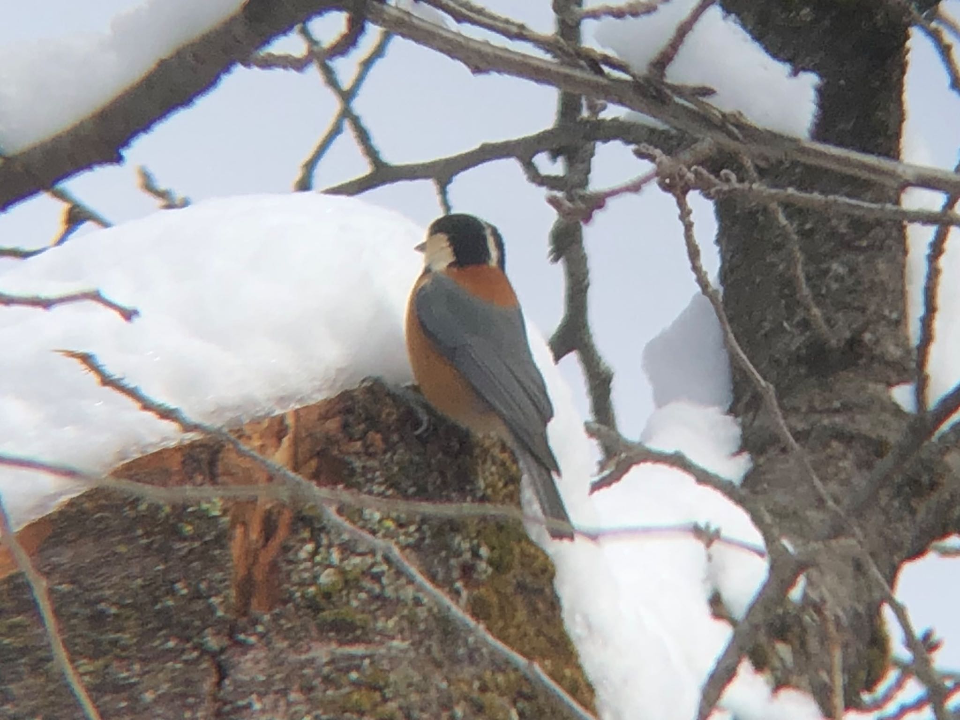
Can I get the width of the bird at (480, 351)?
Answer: The width across the bird at (480, 351) works out to 4.3 centimeters.
